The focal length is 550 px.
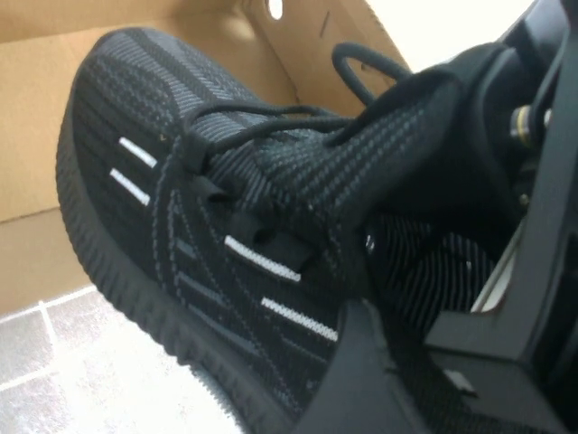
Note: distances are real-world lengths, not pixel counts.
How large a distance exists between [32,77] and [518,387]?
1.400ft

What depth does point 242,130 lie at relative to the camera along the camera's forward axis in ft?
0.58

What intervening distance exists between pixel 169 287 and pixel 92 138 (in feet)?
0.23

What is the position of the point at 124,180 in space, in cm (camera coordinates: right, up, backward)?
(-5.6, 1.7, -19.0)

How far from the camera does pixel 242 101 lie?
0.20 m

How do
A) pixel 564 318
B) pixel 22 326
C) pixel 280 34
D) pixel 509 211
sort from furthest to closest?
pixel 280 34, pixel 22 326, pixel 509 211, pixel 564 318

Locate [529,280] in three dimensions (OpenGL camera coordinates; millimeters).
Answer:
(40, -8, -91)

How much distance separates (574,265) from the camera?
0.307 ft

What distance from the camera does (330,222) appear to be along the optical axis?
0.458 feet

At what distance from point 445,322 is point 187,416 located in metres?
0.28

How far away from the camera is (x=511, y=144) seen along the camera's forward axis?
0.12 meters

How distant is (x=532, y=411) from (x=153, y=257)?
0.12m

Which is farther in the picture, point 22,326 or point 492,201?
point 22,326

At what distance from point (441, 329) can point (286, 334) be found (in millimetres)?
57

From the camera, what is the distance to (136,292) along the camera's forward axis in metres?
0.18

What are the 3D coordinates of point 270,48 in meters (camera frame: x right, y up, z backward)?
(-0.013, 0.164, -0.500)

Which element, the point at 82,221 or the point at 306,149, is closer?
the point at 306,149

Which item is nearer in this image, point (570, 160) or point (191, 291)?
point (570, 160)

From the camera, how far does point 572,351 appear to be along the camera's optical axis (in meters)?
0.09

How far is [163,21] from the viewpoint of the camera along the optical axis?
18.54 inches

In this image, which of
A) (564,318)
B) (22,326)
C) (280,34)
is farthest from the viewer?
(280,34)

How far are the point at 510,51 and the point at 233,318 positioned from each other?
3.97 inches

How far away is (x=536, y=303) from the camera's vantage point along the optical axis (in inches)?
3.47
